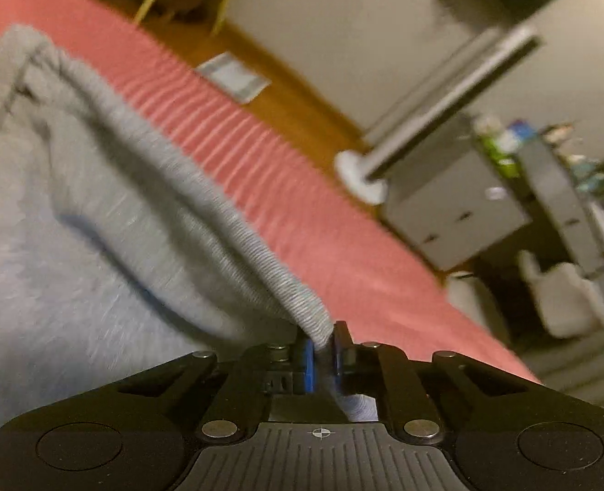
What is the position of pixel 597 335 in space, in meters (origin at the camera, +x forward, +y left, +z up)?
(1.277, -1.563, -0.484)

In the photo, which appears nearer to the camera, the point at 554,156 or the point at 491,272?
the point at 554,156

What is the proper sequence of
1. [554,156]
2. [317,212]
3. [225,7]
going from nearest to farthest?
[317,212] < [554,156] < [225,7]

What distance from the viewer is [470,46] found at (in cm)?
128.6

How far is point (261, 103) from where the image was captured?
1464 mm

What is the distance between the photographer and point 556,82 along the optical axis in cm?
116.5

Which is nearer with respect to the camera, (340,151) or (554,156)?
(554,156)

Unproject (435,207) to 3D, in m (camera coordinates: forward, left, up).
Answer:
(1.381, -0.565, 0.161)

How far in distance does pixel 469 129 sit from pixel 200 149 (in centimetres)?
128.4

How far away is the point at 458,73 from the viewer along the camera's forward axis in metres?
1.313

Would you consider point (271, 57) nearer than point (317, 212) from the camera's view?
No

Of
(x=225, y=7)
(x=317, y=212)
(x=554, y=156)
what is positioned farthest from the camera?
(x=225, y=7)

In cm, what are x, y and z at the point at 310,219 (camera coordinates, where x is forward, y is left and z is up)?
(33.5, -0.8, 2.5)

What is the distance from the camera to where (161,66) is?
0.310 metres

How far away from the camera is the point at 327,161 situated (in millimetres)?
1533

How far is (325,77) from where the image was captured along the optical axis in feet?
5.352

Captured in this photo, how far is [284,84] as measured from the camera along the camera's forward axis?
5.496 feet

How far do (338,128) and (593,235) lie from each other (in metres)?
1.441

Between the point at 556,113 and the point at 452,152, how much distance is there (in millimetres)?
691

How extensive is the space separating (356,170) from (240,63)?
80.5cm

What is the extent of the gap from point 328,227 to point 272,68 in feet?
5.287

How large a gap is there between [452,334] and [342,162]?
49.20 inches

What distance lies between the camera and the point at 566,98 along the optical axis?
1.188 metres
